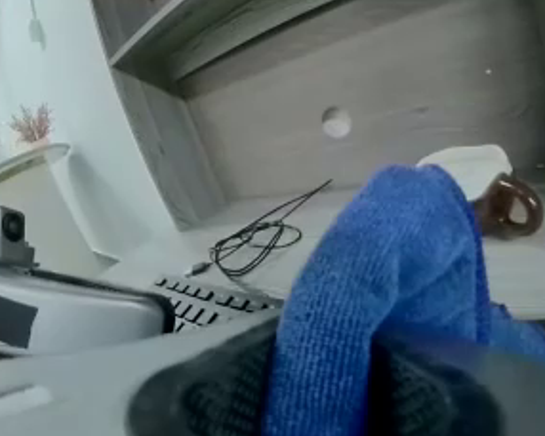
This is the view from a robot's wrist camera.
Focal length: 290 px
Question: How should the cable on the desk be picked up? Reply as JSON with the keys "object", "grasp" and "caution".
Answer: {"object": "cable", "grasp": "pinch the coiled loops together and lift slowly", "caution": "avoid pulling on the connector or snagging the keyboard"}

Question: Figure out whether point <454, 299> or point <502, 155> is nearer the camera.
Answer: point <454, 299>

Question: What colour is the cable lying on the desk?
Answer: The cable is black.

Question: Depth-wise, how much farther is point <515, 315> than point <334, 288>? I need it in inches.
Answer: 2.7

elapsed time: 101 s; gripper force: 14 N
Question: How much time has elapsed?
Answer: 101 seconds

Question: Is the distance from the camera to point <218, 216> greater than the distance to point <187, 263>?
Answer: yes

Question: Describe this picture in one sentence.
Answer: A gripper holds a blue cloth over a pale desk with a keyboard, a coiled black cable and a brown object with a loop like a mug handle, beneath a grey wood-look shelf.

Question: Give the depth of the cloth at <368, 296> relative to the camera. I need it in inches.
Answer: 3.1

